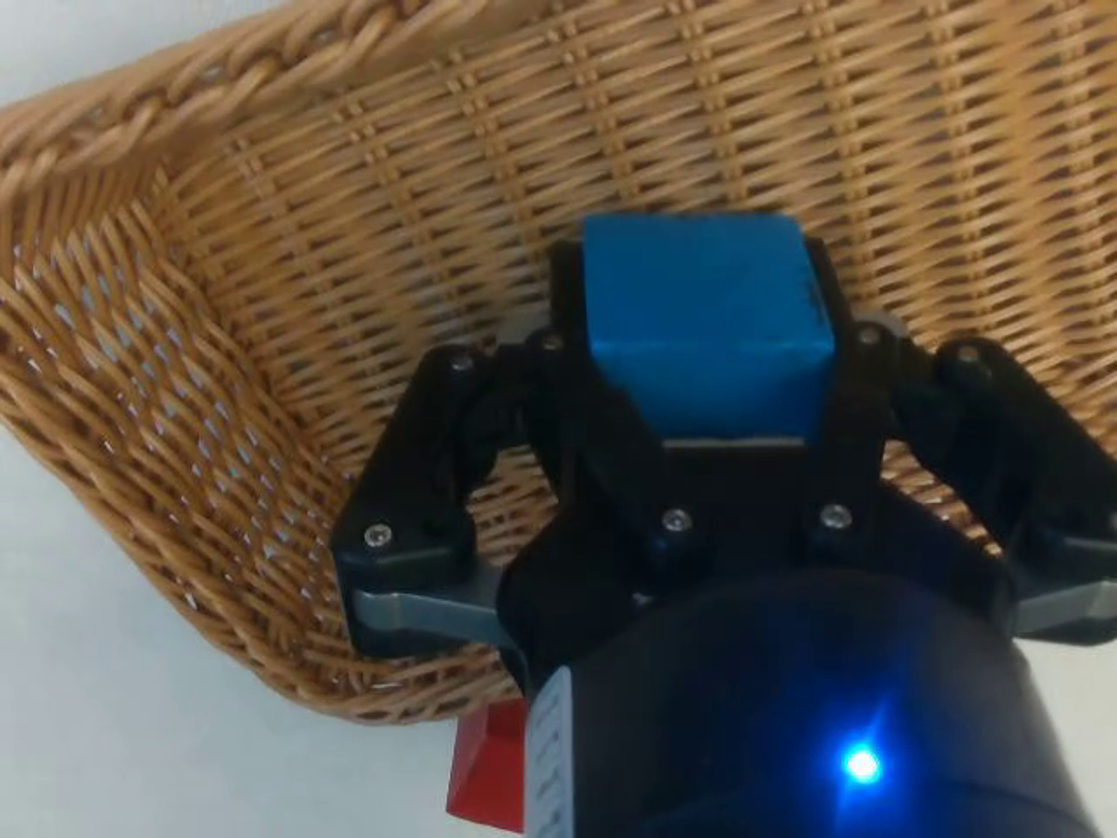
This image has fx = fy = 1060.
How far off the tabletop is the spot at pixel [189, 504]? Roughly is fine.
2 in
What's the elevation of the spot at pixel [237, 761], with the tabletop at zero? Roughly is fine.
0 in
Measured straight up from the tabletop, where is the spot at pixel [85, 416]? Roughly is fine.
2 in
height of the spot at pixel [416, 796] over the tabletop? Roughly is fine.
0 in
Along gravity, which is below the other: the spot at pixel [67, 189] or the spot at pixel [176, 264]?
the spot at pixel [176, 264]
